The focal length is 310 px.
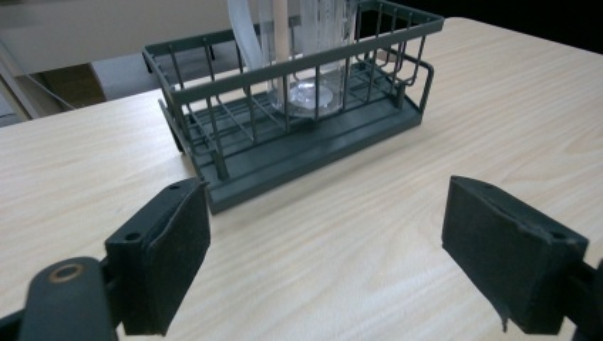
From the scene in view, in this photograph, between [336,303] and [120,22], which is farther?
[120,22]

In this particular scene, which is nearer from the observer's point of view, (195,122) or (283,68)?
(283,68)

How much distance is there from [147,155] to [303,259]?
7.45 inches

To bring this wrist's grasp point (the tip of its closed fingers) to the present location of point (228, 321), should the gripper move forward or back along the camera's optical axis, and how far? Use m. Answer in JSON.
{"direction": "forward", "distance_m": 0.070}

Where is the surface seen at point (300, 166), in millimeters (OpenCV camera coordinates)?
(-1, -3, 273)

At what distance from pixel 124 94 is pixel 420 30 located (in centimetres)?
191.2

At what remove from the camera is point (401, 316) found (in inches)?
7.41

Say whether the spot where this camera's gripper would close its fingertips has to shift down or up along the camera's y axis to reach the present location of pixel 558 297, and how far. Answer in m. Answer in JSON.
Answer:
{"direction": "down", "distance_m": 0.020}

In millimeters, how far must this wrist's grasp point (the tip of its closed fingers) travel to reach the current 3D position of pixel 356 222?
140

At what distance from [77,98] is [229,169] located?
1826 millimetres

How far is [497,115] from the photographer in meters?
0.36

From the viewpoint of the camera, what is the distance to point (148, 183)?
269 mm

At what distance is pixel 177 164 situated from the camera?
0.949 feet

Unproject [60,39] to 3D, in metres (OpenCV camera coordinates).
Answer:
(-0.974, -0.533, 1.237)

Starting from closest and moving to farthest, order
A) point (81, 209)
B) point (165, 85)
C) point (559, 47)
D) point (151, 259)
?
1. point (151, 259)
2. point (165, 85)
3. point (81, 209)
4. point (559, 47)

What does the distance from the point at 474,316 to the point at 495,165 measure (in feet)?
0.54

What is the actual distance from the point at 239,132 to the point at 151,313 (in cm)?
23.0

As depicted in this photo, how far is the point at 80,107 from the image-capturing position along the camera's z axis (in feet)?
5.45

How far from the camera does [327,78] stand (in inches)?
9.62

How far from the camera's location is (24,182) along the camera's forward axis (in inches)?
10.86

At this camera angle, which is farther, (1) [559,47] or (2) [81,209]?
(1) [559,47]

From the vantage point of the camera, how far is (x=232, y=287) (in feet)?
0.65

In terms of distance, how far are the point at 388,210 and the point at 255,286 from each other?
12.2 centimetres

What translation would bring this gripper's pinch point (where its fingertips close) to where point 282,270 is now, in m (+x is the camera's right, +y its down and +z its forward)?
(-0.023, 0.061, 0.098)

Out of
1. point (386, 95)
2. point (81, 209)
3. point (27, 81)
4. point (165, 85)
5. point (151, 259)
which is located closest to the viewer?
point (151, 259)

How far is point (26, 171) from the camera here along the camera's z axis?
28.7 centimetres

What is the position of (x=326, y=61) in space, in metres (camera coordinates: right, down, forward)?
(0.018, -0.077, 0.219)
